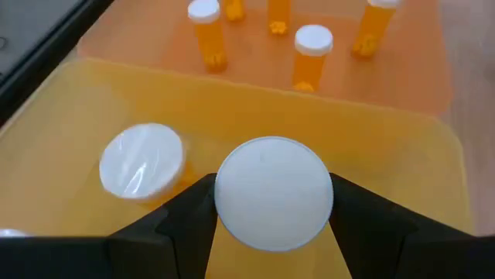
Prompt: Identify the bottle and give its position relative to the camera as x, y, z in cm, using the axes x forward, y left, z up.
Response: (9.2, -0.8, -1.9)

